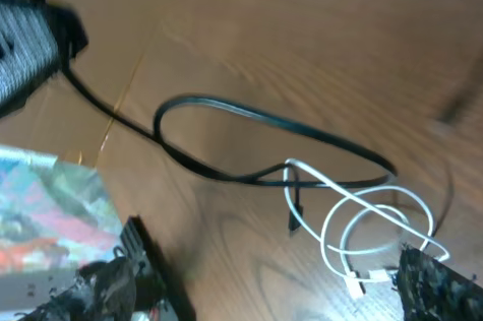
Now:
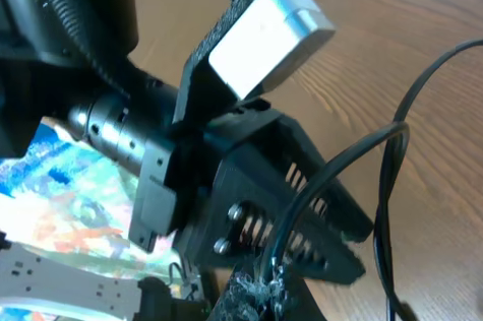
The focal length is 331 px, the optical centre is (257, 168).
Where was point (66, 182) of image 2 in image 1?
out of view
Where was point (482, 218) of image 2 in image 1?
[365, 134]
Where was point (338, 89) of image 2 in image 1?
[240, 53]
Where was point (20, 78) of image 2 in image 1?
out of view
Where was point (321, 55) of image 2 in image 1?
[221, 24]
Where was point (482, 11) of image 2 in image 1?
out of view
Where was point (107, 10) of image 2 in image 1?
moved
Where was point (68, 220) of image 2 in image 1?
out of view
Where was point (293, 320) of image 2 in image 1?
on the gripper
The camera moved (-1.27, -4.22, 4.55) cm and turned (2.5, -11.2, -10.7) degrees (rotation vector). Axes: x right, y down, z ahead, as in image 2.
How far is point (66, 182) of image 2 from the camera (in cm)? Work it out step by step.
Match in image 1: out of view, so can't triangulate
Depth by eye ≈ 98.5 cm
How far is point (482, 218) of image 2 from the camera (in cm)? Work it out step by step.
Match in image 1: (365, 134)
Lens distortion: small
Without the rotation = (365, 134) rotated by (-2.5, 11.2, 10.7) degrees = (445, 175)
Disparity in y = 175 - 218 = -43 px
Pixels from centre = 175 - 168 = 7 px
Depth = (focal length × move down - pixels from centre × move ahead) / disparity = (331 × (-4.22) - 7 × 4.55) / (-43) = (-1396.82 - 31.85) / (-43) = -1428.67 / (-43) = 33.2 cm
